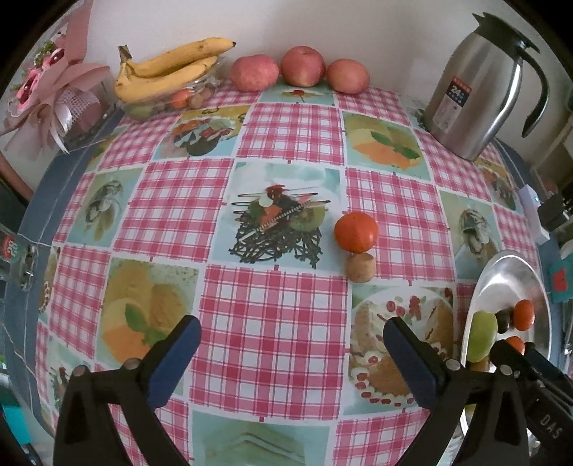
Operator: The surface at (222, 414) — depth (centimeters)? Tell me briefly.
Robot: The surface at (222, 414) lies at roughly 13.7 centimeters from the camera.
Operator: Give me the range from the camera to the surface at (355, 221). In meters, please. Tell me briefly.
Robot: The depth of the surface at (355, 221) is 0.170 meters.
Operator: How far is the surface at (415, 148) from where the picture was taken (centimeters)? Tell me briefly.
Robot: From the lens, the surface at (415, 148) is about 24.7 centimeters away.
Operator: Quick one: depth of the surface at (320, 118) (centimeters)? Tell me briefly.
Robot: The distance from the camera to the surface at (320, 118) is 25.6 centimeters.
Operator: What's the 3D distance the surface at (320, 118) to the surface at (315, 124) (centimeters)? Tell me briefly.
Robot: Measured point to point, the surface at (320, 118) and the surface at (315, 124) are 2.0 centimeters apart.
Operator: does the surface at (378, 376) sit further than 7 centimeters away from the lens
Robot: yes
